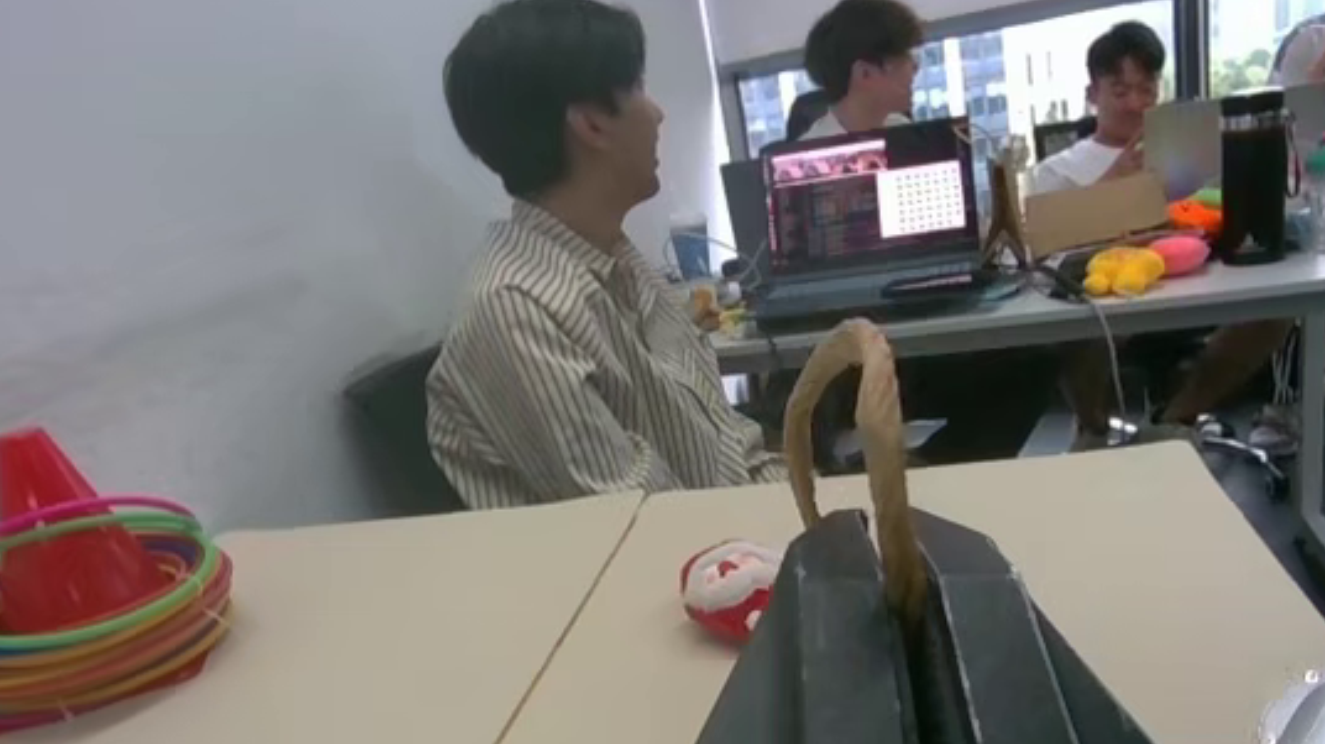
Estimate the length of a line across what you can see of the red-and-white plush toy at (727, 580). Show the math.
Real span ≈ 5.6 cm
Opposite edges: (705, 626), (747, 542)
Span in pixels = sqrt((747 - 705)^2 + (626 - 542)^2) = 94 px
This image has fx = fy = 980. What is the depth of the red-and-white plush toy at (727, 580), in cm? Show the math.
Distance from the camera = focal length * real span / span in pixels = 980 * 5.6 / 94 = 58.4 cm
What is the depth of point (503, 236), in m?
0.995
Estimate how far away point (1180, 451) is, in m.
0.723
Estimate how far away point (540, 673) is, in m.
0.557
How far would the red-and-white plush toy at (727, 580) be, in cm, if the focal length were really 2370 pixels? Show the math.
Distance from the camera = focal length * real span / span in pixels = 2370 * 5.6 / 94 = 141.2 cm
